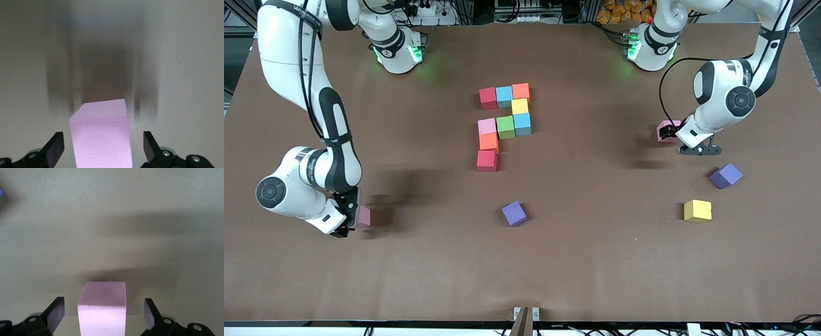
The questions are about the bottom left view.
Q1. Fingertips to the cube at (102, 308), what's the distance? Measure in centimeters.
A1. 1.4

